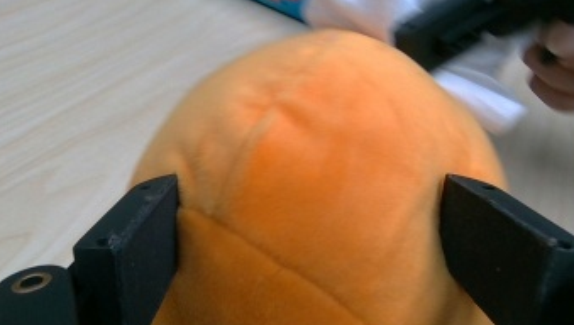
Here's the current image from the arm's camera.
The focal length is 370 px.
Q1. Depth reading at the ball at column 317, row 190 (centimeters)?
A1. 8.7 centimetres

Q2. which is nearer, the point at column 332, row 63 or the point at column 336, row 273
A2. The point at column 336, row 273

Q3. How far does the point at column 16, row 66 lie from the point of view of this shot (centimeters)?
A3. 22.6 centimetres

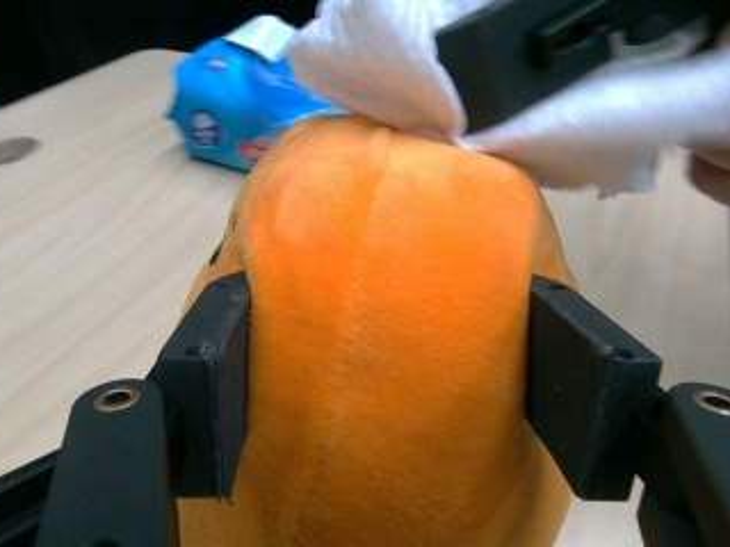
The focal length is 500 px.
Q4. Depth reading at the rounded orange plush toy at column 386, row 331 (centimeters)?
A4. 8.3 centimetres

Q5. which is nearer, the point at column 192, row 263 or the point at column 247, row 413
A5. The point at column 247, row 413

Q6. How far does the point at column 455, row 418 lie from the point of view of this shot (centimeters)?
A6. 8.2 centimetres

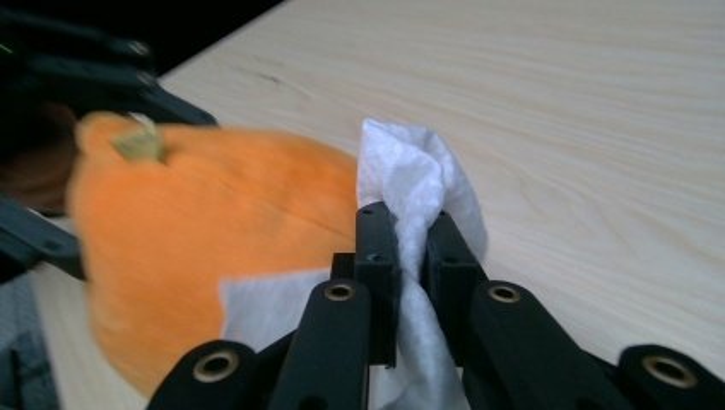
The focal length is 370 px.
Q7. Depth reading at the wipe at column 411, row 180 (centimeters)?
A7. 10.5 centimetres

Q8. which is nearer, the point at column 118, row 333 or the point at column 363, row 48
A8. The point at column 118, row 333

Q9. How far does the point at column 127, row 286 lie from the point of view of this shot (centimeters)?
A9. 12.0 centimetres

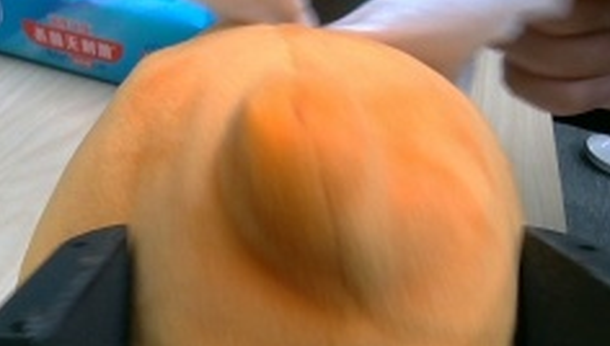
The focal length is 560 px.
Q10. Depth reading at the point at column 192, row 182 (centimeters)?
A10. 8.1 centimetres

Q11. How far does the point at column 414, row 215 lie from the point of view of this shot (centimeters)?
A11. 7.6 centimetres

